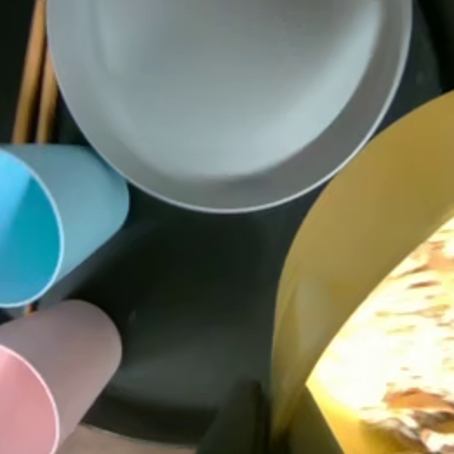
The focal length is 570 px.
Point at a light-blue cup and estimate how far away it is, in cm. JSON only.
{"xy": [21, 202], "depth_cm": 31.5}
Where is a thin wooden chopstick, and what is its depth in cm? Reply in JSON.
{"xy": [37, 39], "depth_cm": 32.5}
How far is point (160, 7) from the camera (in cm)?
30.3
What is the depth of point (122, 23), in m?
0.310
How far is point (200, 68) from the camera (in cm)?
30.4
